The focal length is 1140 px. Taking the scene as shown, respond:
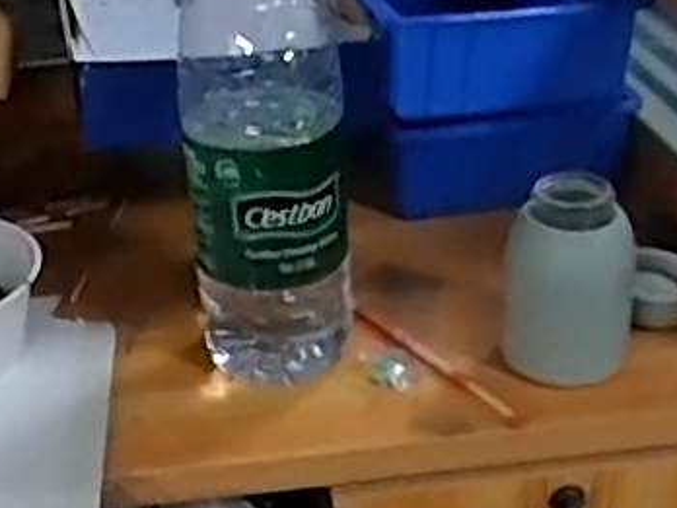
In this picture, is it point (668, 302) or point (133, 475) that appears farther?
point (668, 302)

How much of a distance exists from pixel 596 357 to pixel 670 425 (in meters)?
0.075

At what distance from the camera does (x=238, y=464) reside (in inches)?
28.31

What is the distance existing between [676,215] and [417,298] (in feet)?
0.676

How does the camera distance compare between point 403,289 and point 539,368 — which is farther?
point 403,289

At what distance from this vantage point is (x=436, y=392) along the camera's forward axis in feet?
2.499

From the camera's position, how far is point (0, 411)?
744mm

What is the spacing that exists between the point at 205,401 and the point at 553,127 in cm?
37.3

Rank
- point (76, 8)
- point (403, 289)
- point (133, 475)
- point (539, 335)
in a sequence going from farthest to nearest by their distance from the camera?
point (76, 8) > point (403, 289) > point (539, 335) > point (133, 475)

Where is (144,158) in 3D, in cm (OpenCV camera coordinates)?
(-17.0, -8.4, 99.8)

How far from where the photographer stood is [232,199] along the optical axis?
71.1 centimetres

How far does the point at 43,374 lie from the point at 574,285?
1.199ft

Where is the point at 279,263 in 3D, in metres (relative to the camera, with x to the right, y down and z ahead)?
(-0.038, 0.006, 0.732)

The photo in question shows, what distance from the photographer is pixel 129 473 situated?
28.24 inches

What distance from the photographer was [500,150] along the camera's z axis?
95.2cm

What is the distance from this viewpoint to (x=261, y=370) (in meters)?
0.788

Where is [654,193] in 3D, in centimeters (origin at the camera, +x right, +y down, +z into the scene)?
(24.0, -4.6, 91.5)

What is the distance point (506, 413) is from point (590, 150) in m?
0.292

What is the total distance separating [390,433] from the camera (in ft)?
2.396

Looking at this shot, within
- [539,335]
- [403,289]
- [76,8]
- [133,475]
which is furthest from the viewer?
[76,8]

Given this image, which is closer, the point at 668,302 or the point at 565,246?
the point at 565,246

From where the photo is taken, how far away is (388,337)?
81.7 cm

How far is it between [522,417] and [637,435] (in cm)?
7.2
